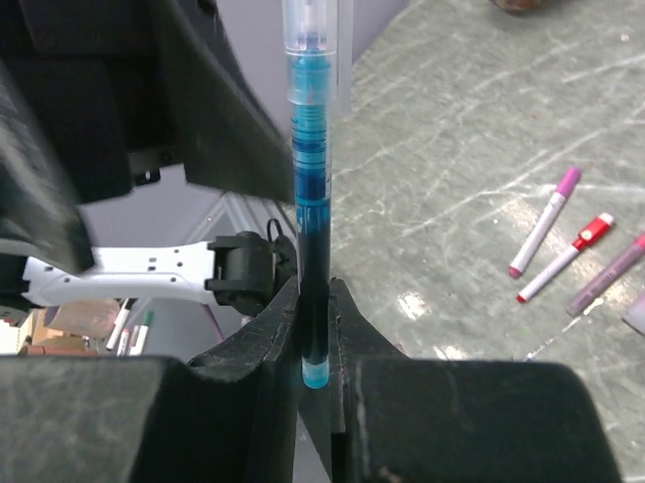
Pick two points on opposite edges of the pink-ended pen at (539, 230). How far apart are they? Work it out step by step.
Real size ≈ 12.6 cm
Opposite edges: (512, 276), (577, 168)
Size in the image = √((577 - 512)² + (276 - 168)²) = 126 px
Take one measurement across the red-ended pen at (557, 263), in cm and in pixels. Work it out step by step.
Real size ≈ 11.1 cm
Opposite edges: (517, 299), (611, 216)
Size in the image = √((611 - 517)² + (299 - 216)²) = 125 px
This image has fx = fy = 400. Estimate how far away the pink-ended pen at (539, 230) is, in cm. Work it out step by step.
Depth = focal length × real size / size in the image = 400 × 12.6 / 126 = 40.0 cm
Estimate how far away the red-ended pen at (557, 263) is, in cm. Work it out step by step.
Depth = focal length × real size / size in the image = 400 × 11.1 / 125 = 35.5 cm
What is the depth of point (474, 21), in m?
0.534
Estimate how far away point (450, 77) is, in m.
0.528
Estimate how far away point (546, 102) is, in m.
0.438
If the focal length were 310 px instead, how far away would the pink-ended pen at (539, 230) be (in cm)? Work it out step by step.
Depth = focal length × real size / size in the image = 310 × 12.6 / 126 = 31.0 cm
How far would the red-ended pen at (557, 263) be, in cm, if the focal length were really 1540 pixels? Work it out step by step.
Depth = focal length × real size / size in the image = 1540 × 11.1 / 125 = 136.8 cm
